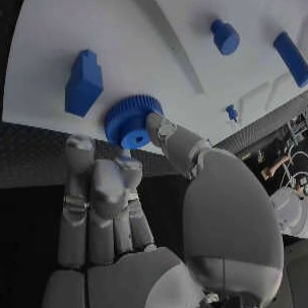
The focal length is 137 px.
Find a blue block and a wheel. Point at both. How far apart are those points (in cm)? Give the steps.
Blue block: pixel (84, 81), depth: about 5.3 cm
Wheel: pixel (131, 121), depth: about 11.5 cm
Offset across the image: about 1.2 cm
Depth offset = 11.5 - 5.3 = 6.2 cm
Straight-line distance = sqrt(offset across the image^2 + depth offset^2) = sqrt(1.2^2 + 6.2^2) = 6.3 cm
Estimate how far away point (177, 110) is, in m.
0.152
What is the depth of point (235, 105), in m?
0.182
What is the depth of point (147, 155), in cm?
25.4
